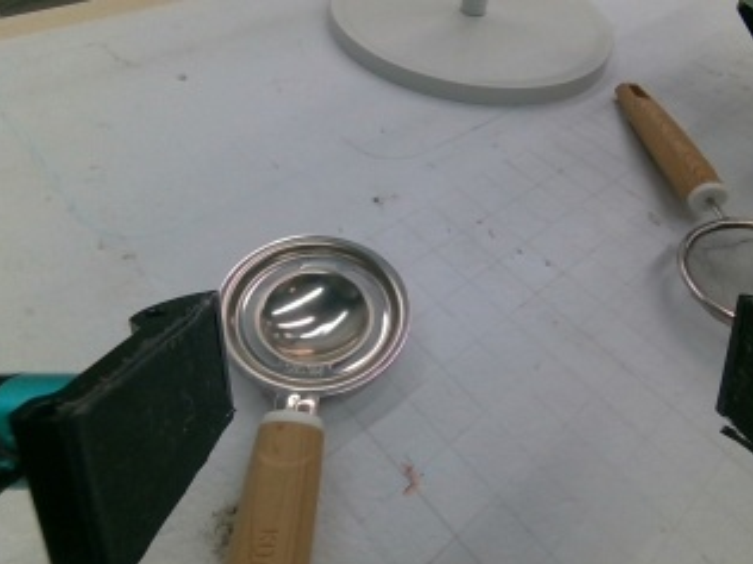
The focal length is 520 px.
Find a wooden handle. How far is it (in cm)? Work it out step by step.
Pixel: (275, 515)
Opposite edges: (243, 488), (316, 497)
Apparent size = √((316 - 243)² + (497 - 488)²) = 74 px
Physical size ≈ 2.2 cm
Distance from the camera = focal length × physical size / apparent size = 520 × 2.2 / 74 = 15.5 cm
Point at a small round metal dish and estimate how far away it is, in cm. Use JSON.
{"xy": [315, 296], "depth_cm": 20.7}
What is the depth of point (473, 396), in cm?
19.9
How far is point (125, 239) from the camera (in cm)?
22.9
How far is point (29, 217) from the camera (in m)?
0.23
